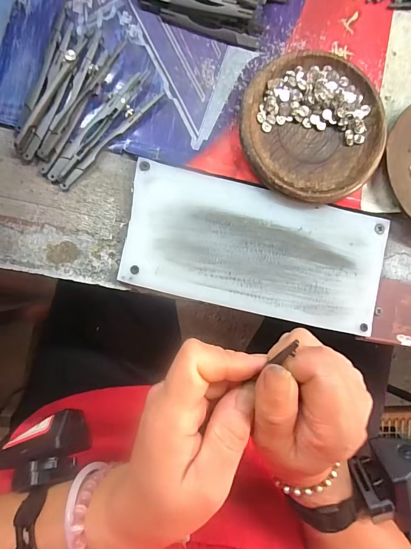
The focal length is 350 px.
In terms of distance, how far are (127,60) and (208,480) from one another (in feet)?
0.943

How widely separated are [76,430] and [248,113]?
0.887ft

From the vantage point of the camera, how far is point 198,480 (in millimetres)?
174

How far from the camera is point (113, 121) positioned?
0.840ft

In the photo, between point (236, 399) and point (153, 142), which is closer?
point (236, 399)

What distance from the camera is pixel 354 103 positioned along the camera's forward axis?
0.271 meters

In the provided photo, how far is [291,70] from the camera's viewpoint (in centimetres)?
26.5

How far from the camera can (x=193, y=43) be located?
10.69 inches

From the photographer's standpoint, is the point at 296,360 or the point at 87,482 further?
the point at 87,482

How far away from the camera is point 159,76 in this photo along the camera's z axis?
0.266 metres

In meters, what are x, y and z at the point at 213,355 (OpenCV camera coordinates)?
(0.004, 0.041, 0.176)

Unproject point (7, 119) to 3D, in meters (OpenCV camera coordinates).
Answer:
(-0.144, -0.113, 0.252)

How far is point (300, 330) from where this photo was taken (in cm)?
20.6

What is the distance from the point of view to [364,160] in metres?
0.270

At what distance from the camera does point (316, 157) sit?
272 mm

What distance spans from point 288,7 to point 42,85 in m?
0.204

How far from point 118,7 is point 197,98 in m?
0.092

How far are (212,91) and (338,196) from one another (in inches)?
5.00

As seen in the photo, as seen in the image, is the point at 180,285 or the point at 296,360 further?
the point at 180,285

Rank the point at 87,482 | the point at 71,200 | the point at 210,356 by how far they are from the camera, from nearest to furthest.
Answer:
the point at 210,356 < the point at 87,482 < the point at 71,200

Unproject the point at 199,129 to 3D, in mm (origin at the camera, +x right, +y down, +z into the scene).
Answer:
(-5, -112, 268)

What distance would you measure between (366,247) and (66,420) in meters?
0.264

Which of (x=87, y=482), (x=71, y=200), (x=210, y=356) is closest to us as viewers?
(x=210, y=356)
